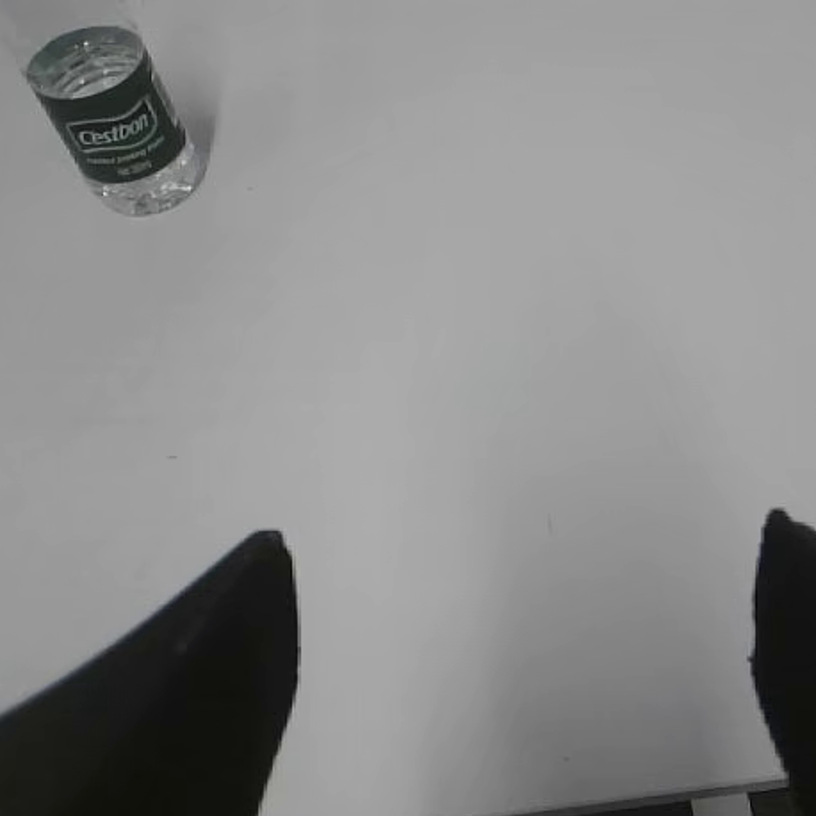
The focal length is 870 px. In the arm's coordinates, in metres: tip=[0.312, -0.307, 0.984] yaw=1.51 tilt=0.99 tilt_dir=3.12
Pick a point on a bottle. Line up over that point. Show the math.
Bottle: pixel (116, 122)
Spot straight below the gripper: (554, 809)
Offset right in the picture ≈ -0.210 m
Offset up in the picture ≈ 0.316 m
Picture right, in the arm's axes = (cos(yaw), sin(yaw)) = (cos(1.51), sin(1.51)) = (0.061, 0.998)
Picture up, in the arm's axes = (-sin(yaw), cos(yaw)) = (-0.998, 0.061)
Move = offset right × picture right + offset up × picture up = -0.210 × (0.061, 0.998) + 0.316 × (-0.998, 0.061) = (-0.328, -0.190) m
Target = tip + move = (0.312, -0.307) + (-0.328, -0.190) = (-0.016, -0.497) m
Distance to move = √((-0.328)² + (-0.190)²) = 0.379 m
Lined up to begin with (within 0.02 m)? 0.379 ≥ 0.02, so no
